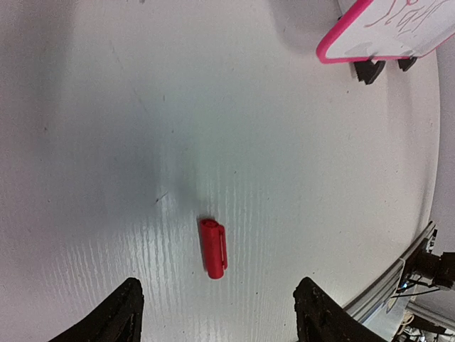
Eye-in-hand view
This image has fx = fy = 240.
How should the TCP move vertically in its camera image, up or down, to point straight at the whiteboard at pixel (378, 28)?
I'd say up.
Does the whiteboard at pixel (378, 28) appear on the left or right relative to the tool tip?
Right.
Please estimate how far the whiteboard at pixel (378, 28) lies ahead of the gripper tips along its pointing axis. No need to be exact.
About 0.10 metres along the axis.
